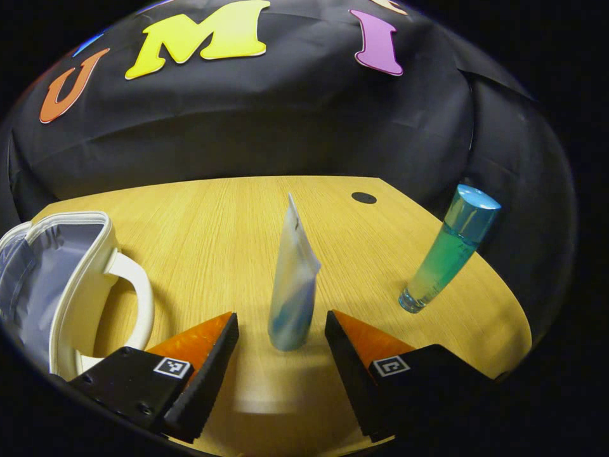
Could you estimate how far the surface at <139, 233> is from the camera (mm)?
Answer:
237 millimeters.
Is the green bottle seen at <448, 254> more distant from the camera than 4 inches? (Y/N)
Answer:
Y
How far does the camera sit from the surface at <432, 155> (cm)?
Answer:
About 57.2 centimeters.
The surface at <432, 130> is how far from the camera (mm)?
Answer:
That's 504 millimeters.
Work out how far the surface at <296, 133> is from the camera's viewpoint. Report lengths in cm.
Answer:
It's about 44.0 centimeters away.
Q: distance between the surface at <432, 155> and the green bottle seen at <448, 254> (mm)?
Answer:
That's roughly 640 millimeters.
